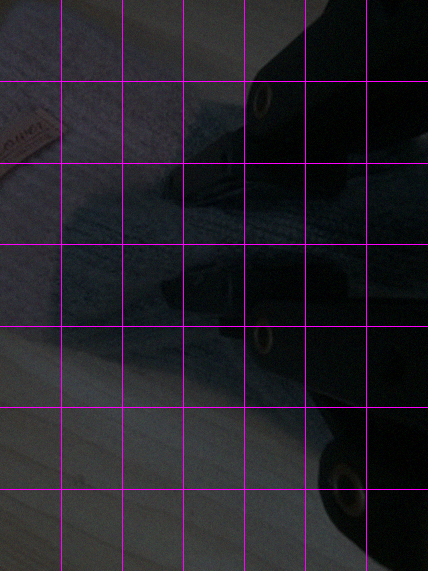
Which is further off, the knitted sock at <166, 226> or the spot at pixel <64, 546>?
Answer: the spot at pixel <64, 546>
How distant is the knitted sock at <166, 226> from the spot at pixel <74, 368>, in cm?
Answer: I get 8.4 cm.
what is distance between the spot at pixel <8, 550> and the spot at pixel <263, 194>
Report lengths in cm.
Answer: Straight line: 15.7 cm.
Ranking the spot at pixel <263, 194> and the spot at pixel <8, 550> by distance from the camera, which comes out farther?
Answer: It would be the spot at pixel <8, 550>.
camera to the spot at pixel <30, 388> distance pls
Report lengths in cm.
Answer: About 15.4 cm from the camera.
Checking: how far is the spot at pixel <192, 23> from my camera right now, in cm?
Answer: I'd estimate 14.4 cm.
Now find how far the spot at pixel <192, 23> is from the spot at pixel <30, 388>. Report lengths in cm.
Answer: 14.1 cm
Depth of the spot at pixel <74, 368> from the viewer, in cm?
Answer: I'd say 15.0 cm.
